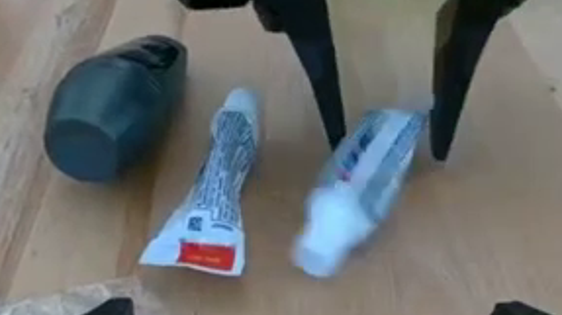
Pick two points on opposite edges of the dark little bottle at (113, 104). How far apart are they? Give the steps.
True size ≈ 4.5 cm
Opposite edges: (62, 80), (165, 129)
Size in the image = √((165 - 62)² + (129 - 80)²) = 114 px
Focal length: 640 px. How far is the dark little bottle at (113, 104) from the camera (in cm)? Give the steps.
Depth = focal length × true size / size in the image = 640 × 4.5 / 114 = 25.3 cm
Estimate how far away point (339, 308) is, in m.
0.22
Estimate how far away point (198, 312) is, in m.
0.22
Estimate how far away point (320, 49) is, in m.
0.24
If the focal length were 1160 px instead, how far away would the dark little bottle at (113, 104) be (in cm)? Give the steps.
Depth = focal length × true size / size in the image = 1160 × 4.5 / 114 = 45.8 cm
